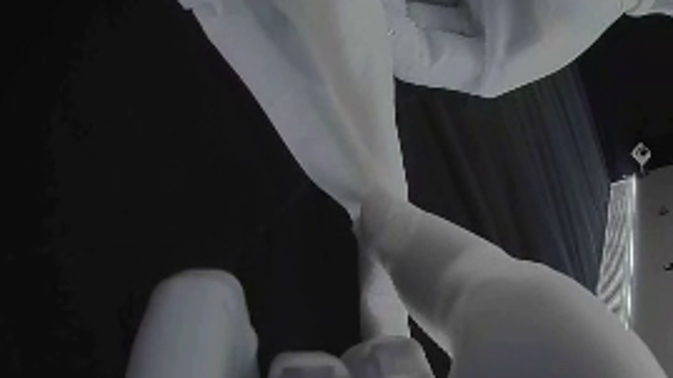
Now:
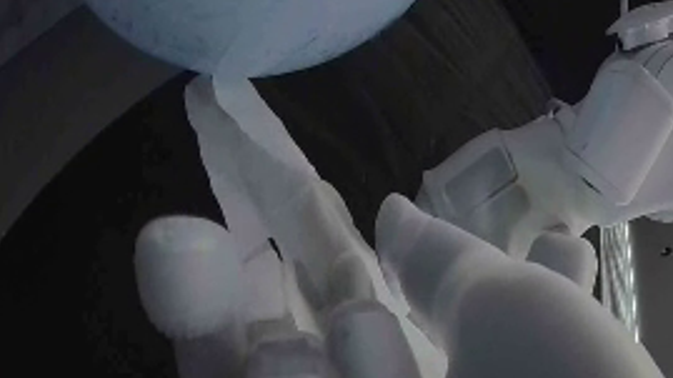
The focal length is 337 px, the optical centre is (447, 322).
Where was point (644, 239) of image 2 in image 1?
[649, 249]
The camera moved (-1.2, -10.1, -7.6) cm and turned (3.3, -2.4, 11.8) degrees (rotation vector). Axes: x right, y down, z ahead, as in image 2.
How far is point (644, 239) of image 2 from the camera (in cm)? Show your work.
Same point in image 1: (649, 249)
Lens distortion: too large to triangulate
Estimated depth ≈ 205.9 cm
